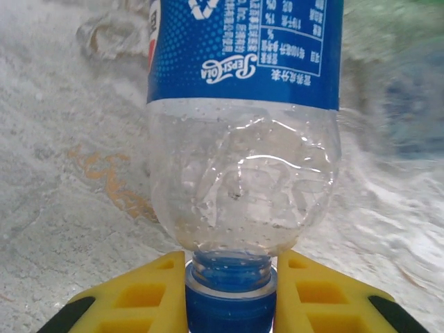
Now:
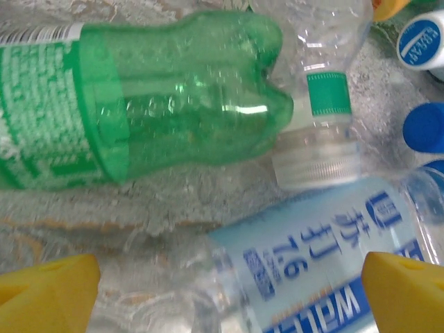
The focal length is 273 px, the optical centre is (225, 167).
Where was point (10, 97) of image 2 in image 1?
out of view
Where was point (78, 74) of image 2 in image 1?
out of view
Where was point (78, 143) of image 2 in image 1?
out of view
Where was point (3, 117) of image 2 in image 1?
out of view
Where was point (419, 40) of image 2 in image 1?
out of view
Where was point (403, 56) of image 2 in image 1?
out of view
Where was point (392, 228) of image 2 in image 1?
out of view
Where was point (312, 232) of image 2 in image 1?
out of view
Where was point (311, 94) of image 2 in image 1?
out of view
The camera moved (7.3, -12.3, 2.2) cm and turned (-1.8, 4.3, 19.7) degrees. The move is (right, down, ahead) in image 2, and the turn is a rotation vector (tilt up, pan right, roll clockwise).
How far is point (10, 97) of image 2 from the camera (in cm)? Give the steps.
Match in image 1: out of view, so can't triangulate
Estimated depth ≈ 7.6 cm
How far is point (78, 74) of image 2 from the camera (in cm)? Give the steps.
Match in image 1: out of view, so can't triangulate
Estimated depth ≈ 7.9 cm
